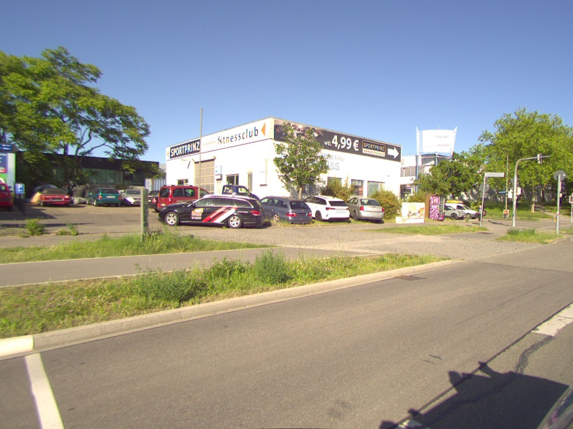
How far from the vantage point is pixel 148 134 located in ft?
139

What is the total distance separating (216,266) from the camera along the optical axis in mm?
6998

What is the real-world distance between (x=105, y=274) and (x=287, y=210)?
12119 millimetres

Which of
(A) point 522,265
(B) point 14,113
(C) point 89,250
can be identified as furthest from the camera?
(B) point 14,113

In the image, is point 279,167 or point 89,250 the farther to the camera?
point 279,167

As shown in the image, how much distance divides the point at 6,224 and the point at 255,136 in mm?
14681

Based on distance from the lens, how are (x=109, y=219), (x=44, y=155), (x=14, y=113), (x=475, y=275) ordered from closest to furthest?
(x=475, y=275)
(x=109, y=219)
(x=14, y=113)
(x=44, y=155)

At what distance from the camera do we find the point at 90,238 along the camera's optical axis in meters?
10.9

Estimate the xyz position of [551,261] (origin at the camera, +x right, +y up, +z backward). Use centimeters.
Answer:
(780, -132, -1027)

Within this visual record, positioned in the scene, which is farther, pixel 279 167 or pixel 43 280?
pixel 279 167

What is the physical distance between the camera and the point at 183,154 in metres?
33.7

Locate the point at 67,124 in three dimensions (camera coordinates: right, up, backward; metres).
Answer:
(-20.52, 8.10, -33.80)

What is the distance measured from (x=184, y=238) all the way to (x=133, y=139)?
3690cm

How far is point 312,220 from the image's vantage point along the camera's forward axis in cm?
1888

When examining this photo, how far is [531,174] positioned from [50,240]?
56685mm

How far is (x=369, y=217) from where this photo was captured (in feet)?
75.7

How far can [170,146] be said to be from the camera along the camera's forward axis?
36.3 meters

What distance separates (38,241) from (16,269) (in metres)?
3.87

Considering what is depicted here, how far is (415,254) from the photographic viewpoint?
1045cm

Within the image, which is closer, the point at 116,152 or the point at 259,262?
the point at 259,262

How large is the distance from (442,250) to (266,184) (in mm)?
13481

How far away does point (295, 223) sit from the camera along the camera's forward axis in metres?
18.0

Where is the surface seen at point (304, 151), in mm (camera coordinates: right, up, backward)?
(1113, 3696, -21598)
